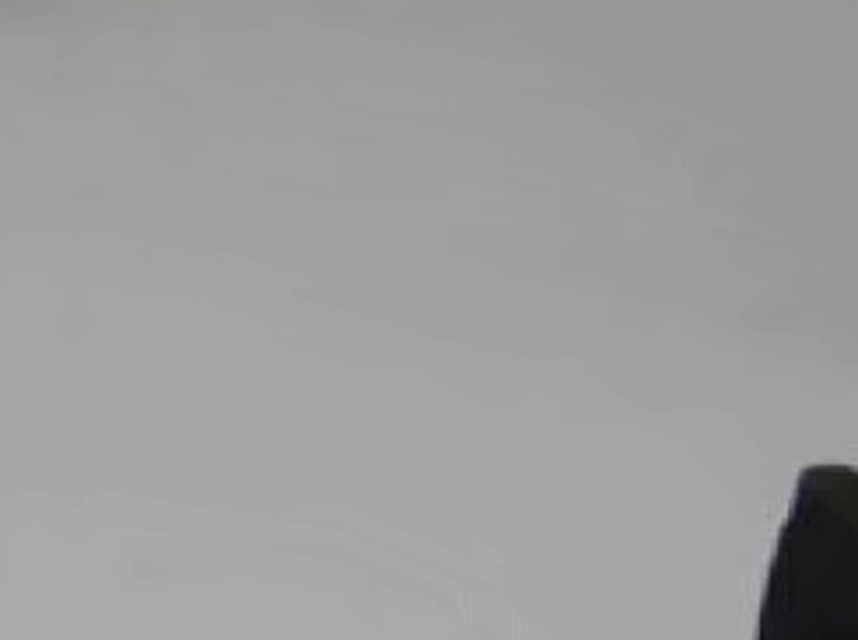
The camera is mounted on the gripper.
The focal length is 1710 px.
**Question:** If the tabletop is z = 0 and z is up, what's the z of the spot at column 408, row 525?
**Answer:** 0.000m

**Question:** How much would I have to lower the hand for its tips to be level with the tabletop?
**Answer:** 0.233m

